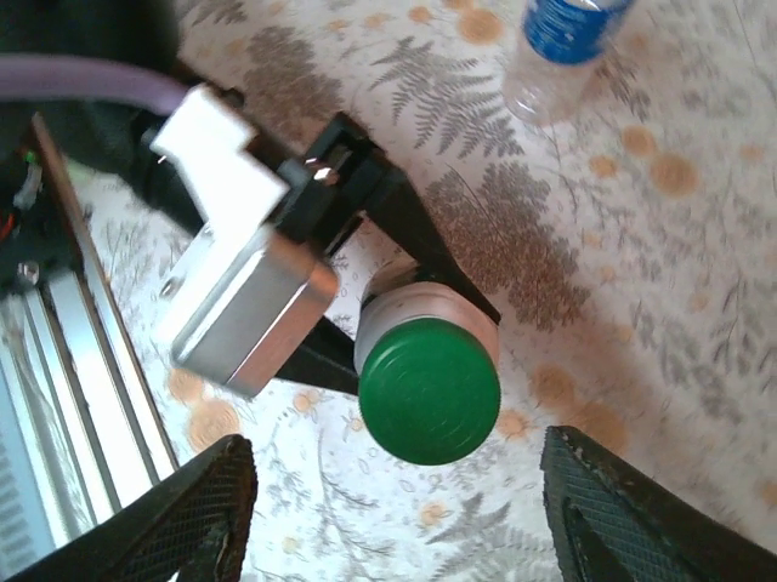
Relative to where the gripper currently aims, the white bottle near (565, 35) lies eleven centimetres to the right and nine centimetres up.
The fingertips would come level with the white bottle near (565, 35) after a forward move of twenty-eight centimetres.
Looking down the gripper's axis, the fingertips are behind the green cap near (430, 381) by three centimetres.
